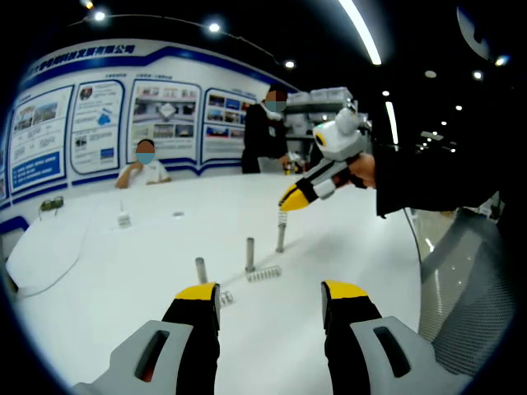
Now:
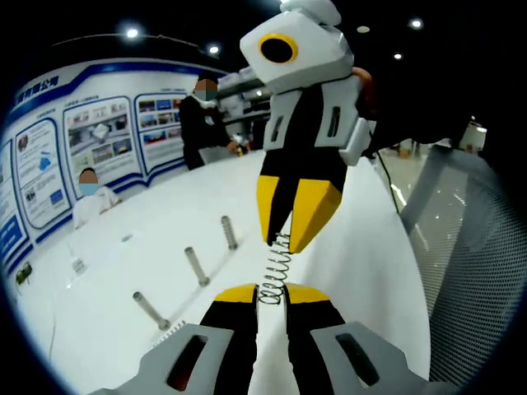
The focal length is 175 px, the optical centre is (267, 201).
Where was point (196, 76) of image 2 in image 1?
[268, 86]
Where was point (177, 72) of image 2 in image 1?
[250, 77]
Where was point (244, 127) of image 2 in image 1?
[303, 147]
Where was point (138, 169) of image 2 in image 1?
[194, 156]
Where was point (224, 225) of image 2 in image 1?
[279, 230]
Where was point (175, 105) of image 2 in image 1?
[244, 108]
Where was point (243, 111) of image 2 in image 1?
[306, 131]
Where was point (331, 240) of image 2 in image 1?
[359, 267]
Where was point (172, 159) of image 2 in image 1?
[229, 157]
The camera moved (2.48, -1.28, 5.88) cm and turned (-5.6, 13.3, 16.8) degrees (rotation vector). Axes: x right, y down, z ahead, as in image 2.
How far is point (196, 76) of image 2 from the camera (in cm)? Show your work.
Match in image 1: (268, 86)
Lens distortion: too large to triangulate
Estimated depth ≈ 227.7 cm
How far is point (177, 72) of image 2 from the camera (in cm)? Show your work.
Match in image 1: (250, 77)
Lens distortion: too large to triangulate
Estimated depth ≈ 192.4 cm
